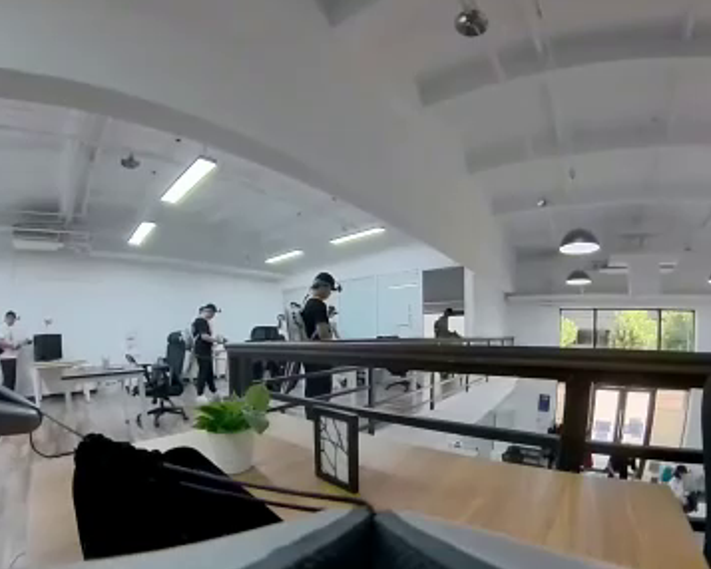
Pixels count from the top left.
Which of the surface at column 120, row 235 or the surface at column 451, row 353 is the shorter distance from the camera?
Answer:
The surface at column 451, row 353.
How far is the surface at column 429, row 261 away from the surface at column 451, row 353? (in centimeters)
Answer:
~472 centimetres.
What's the camera depth reading for the surface at column 381, row 267? (in centimeters)
Answer:
~564 centimetres.
How far does the surface at column 224, row 291 lie from the point of view of this shot? (in centimeters)
Answer:
~568 centimetres.
Along the viewing direction, how far away is the surface at column 429, row 261? (in centimeters)
Answer:
~534 centimetres.
Could you figure out which of the surface at column 586, row 554 and the surface at column 610, row 158 is farther away?
Answer:
The surface at column 610, row 158.
